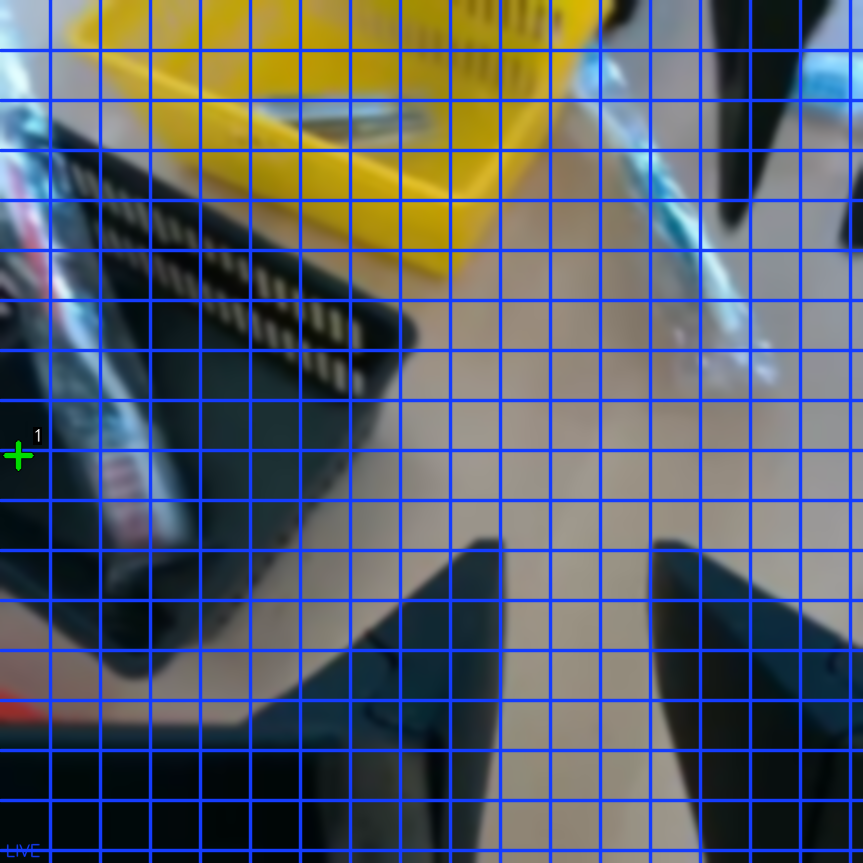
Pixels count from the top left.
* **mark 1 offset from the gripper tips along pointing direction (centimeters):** 13.4
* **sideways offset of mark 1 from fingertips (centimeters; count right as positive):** -16.6
